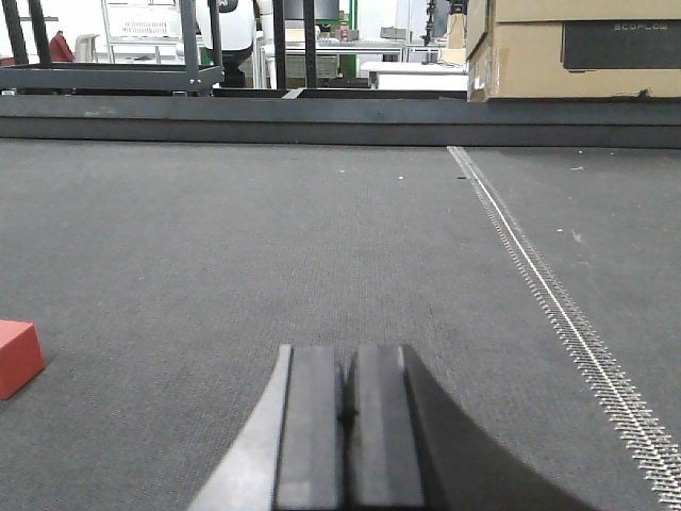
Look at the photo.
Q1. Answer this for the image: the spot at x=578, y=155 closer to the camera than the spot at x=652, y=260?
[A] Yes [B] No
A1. B

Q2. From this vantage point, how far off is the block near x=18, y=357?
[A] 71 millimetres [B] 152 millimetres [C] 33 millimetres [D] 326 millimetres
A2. D

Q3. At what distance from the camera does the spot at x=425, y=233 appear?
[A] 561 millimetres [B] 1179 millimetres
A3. A

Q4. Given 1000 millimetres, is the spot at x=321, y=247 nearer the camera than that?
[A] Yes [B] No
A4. A

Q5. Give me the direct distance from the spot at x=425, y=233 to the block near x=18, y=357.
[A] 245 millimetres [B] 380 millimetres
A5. B

